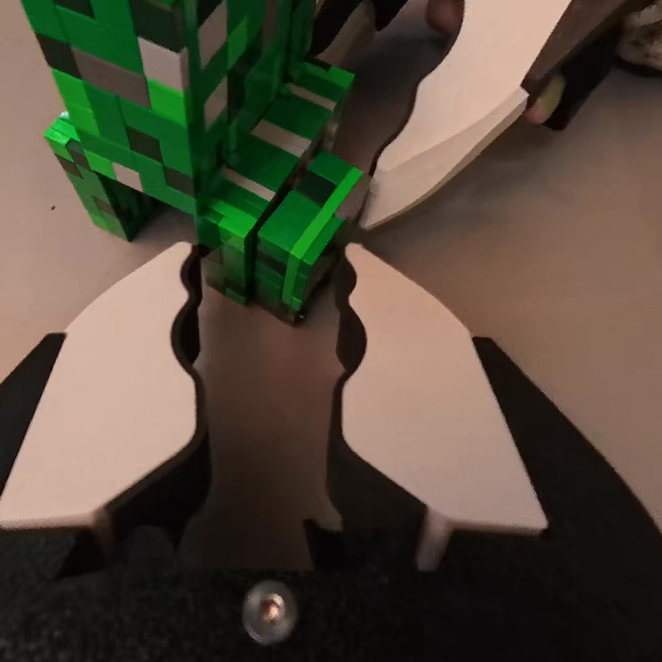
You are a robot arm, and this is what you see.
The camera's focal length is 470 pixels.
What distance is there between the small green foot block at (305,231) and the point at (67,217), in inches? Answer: 4.0 in
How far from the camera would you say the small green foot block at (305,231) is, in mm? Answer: 116 mm
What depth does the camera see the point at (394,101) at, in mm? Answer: 199 mm
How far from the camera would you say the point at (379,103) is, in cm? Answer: 19.8 cm
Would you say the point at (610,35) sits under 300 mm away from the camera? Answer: yes
